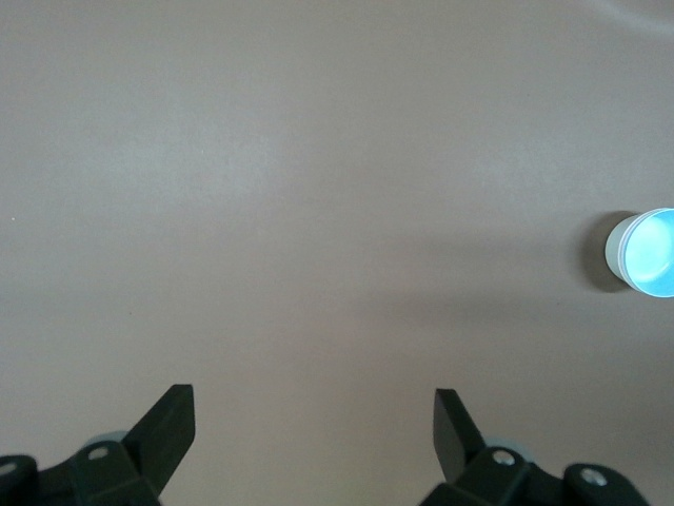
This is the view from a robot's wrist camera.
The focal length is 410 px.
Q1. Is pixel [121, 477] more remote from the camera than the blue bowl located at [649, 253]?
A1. nope

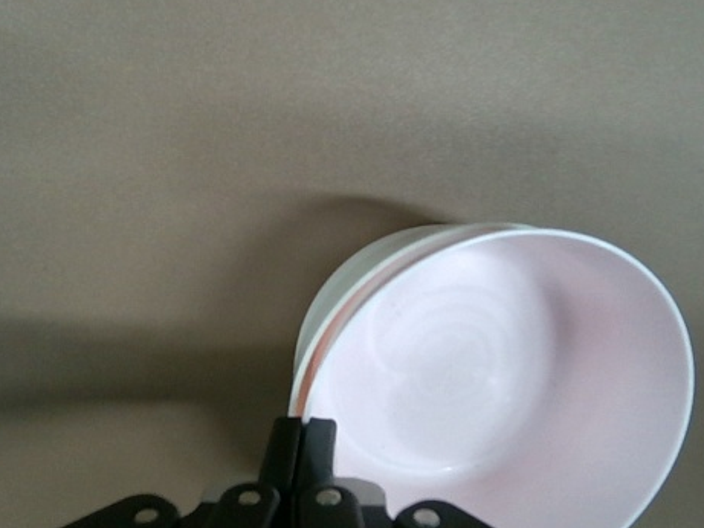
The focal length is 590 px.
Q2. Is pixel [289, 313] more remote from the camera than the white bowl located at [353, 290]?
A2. yep

